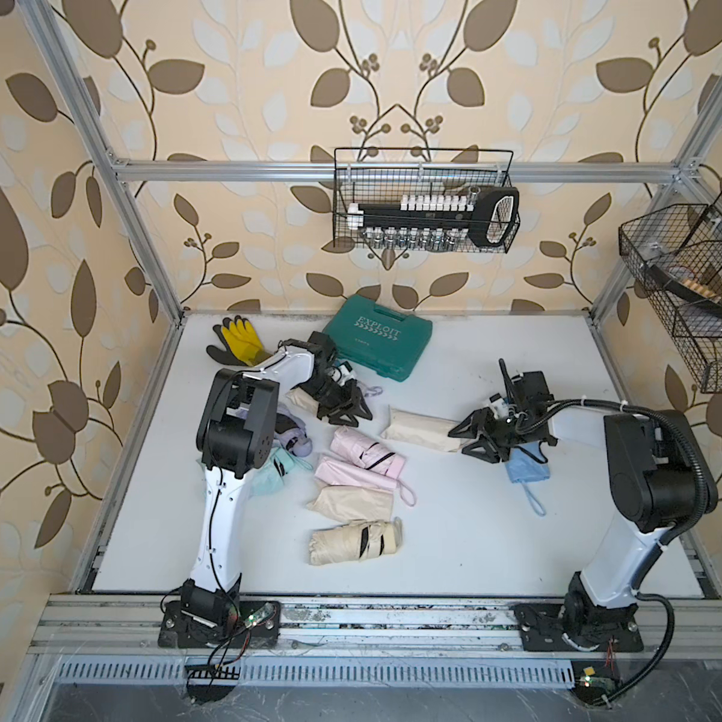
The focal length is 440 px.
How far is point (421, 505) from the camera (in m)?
0.899
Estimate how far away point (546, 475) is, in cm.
91.5
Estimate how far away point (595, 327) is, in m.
1.250
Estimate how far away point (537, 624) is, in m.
0.749
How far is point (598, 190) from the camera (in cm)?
98.6
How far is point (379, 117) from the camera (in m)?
0.867
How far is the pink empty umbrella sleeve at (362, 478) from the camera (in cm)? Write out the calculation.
Endpoints: (314, 467), (409, 490)
Real size ≈ 20.1 cm
Apparent size = sqrt((409 - 314)^2 + (490 - 467)^2) = 98 px
Depth = focal length * real size / apparent size = 440 * 20.1 / 98 = 90.2 cm
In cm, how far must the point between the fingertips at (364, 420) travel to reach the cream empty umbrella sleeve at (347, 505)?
20.0
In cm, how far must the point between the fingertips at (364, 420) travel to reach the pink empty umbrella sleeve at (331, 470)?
14.8
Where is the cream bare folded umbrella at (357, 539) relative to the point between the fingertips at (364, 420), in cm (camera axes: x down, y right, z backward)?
18.8, -1.7, 19.5
